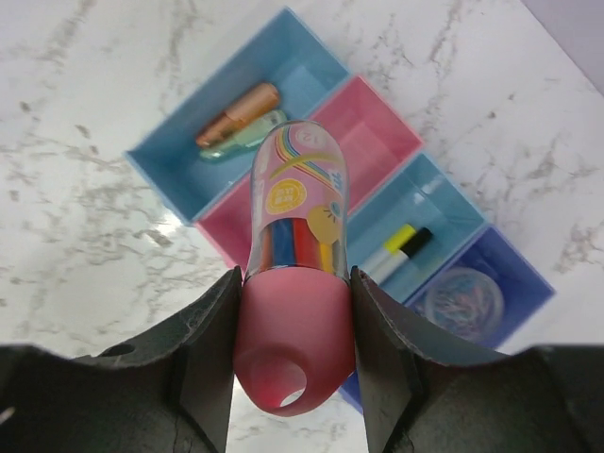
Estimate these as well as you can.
depth of the pink bin
Roughly is fine.
Answer:
34 cm
need width of the pink stubby cylinder
Roughly is fine.
Answer:
4 cm
Depth of the pink stubby cylinder from the viewer? Roughly is fine.
Answer:
11 cm
Can you measure the pink bin seen at (376, 141) to the pink stubby cylinder seen at (294, 344)? Roughly is fine.
Answer:
27 cm
